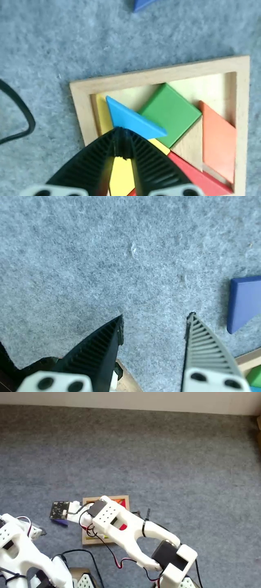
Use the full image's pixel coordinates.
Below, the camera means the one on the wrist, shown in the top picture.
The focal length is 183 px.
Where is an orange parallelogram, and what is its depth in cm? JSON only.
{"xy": [218, 138], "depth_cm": 13.5}
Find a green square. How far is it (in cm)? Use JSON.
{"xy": [171, 112], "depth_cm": 12.6}
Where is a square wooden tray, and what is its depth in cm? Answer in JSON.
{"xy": [163, 76], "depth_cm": 12.0}
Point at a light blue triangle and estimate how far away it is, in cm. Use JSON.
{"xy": [131, 116], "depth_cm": 11.7}
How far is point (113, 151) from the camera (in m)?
0.107
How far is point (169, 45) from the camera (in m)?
0.123
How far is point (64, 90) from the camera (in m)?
0.128
